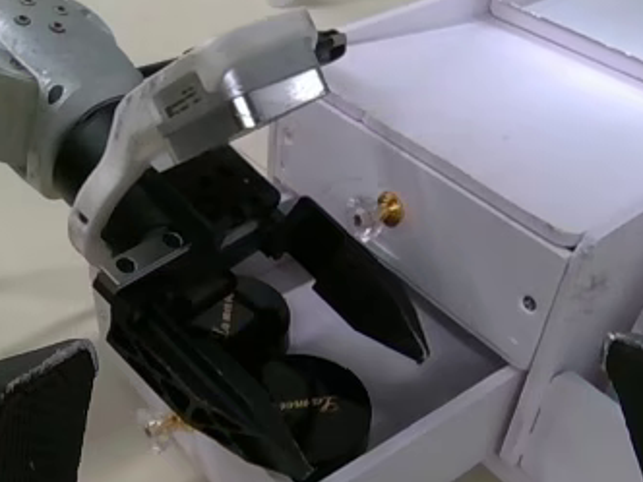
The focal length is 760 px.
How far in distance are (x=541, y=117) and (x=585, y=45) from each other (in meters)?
0.083

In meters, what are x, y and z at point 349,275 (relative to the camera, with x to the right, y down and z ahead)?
(0.010, 0.014, 0.287)

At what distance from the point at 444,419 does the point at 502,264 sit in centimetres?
5.5

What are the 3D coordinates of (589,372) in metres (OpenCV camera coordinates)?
(0.098, 0.049, 0.280)

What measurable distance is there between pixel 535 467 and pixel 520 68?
0.572 feet

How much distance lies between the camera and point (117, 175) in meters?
0.239

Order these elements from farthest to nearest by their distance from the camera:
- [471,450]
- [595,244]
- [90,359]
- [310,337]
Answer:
[310,337] > [471,450] > [595,244] > [90,359]

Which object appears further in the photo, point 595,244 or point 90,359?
point 595,244

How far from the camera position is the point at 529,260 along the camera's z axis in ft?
0.806

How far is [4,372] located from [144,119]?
15.3 centimetres

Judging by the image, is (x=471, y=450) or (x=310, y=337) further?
(x=310, y=337)

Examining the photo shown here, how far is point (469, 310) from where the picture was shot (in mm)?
274

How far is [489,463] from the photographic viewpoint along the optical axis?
12.02 inches

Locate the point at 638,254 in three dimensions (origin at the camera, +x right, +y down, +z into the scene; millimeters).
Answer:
(104, 5, 255)

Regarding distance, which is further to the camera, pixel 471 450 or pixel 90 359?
pixel 471 450

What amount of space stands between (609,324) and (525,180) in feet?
0.195

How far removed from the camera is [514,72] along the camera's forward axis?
1.133 feet

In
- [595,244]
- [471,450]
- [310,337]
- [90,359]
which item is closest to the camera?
[90,359]

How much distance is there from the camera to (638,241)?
25.0cm

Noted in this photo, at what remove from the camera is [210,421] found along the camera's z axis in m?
0.229

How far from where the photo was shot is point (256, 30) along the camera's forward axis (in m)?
0.198

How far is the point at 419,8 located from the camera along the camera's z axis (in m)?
0.379
